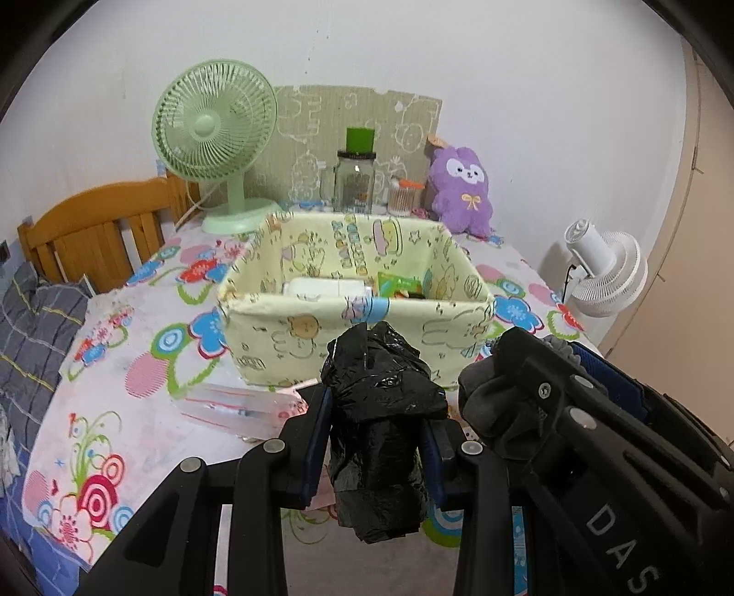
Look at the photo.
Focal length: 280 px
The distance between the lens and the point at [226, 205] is 20.3 inches.
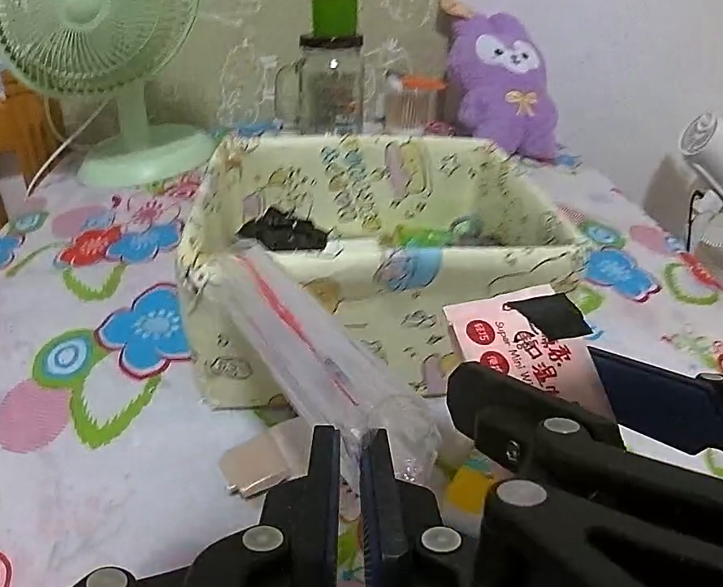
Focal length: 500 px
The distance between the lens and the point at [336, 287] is 8.4 inches.
